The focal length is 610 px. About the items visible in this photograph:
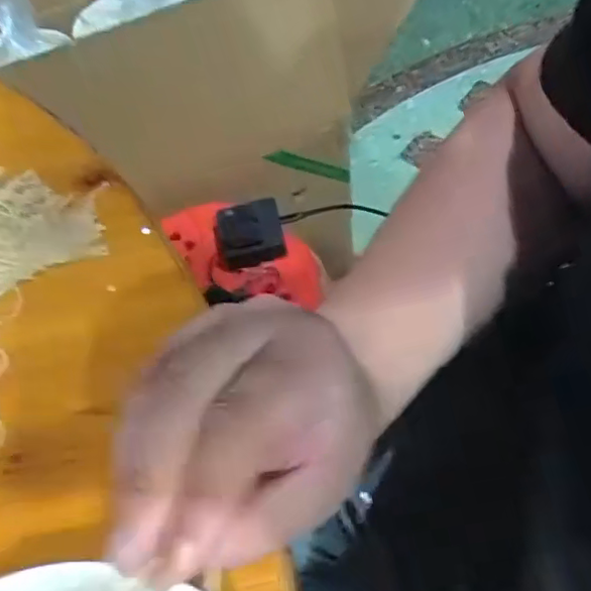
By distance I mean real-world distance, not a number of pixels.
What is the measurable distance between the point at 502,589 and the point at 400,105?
1344 mm

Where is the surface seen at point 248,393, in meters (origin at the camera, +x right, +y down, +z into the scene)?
(-0.015, 0.031, 0.194)

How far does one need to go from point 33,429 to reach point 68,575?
19.7 cm

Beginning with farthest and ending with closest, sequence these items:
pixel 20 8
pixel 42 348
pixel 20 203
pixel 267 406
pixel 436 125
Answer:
pixel 436 125 → pixel 20 8 → pixel 20 203 → pixel 42 348 → pixel 267 406

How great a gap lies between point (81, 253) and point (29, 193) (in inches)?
2.67

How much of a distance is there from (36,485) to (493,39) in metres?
1.567

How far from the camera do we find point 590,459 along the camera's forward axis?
0.295m

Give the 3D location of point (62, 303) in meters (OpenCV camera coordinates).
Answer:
(-0.162, 0.005, 0.425)

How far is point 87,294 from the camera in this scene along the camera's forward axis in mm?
425

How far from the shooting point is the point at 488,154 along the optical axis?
14.12 inches

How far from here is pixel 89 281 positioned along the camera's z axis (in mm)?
430

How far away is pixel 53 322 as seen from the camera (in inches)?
16.49

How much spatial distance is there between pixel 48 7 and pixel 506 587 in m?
1.104

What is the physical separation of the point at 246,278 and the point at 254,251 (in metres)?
0.041

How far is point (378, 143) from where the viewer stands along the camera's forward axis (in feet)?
4.605

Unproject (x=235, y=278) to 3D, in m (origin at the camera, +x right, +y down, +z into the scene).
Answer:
(-0.074, -0.021, 0.758)

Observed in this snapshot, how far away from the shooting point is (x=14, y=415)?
39.1 cm

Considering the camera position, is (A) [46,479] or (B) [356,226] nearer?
(A) [46,479]

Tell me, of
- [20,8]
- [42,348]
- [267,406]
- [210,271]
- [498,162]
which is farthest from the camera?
[20,8]

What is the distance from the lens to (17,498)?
364 millimetres

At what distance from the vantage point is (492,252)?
0.338 meters

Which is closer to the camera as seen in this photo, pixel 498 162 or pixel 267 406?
pixel 267 406
